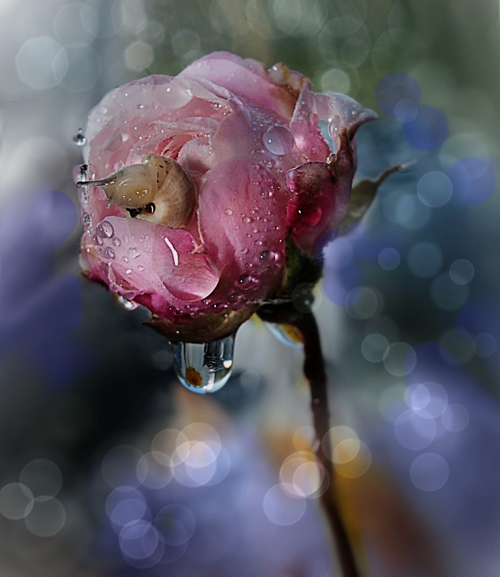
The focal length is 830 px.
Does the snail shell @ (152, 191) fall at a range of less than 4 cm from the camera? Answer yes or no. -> no
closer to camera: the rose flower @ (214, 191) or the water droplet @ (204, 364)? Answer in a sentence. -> Between the rose flower @ (214, 191) and the water droplet @ (204, 364), the lens is nearest to the rose flower.
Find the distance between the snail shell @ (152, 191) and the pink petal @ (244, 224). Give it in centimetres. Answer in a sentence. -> The estimated distance from the pink petal @ (244, 224) to the snail shell @ (152, 191) is 1.2 cm.
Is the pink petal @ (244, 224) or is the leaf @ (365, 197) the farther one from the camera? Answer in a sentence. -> Of the pink petal @ (244, 224) and the leaf @ (365, 197), the one with the larger depth is the leaf.
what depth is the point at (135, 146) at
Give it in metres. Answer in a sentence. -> The point at (135, 146) has a depth from the camera of 0.104 m.
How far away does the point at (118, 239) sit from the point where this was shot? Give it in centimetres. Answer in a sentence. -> The point at (118, 239) appears at a camera distance of 10.0 cm.
